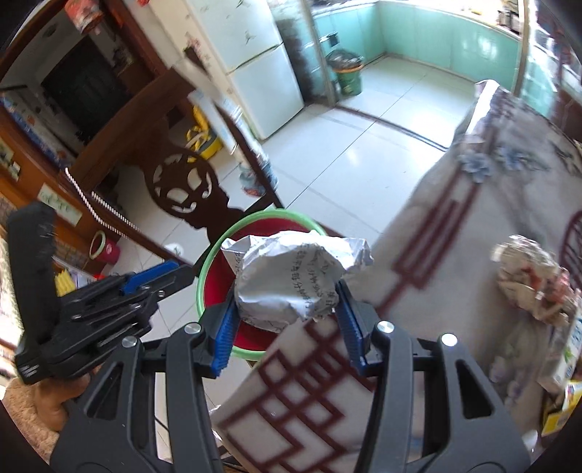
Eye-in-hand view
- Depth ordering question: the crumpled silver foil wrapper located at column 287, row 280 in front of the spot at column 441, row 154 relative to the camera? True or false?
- true
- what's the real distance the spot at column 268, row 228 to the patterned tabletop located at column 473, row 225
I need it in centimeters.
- approx. 32.7 centimeters
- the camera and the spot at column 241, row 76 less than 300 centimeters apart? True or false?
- true
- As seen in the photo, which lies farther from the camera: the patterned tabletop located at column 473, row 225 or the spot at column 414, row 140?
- the spot at column 414, row 140
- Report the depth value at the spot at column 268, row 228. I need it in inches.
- approx. 15.9 inches
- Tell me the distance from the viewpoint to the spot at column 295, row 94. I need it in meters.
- approx. 1.509 meters
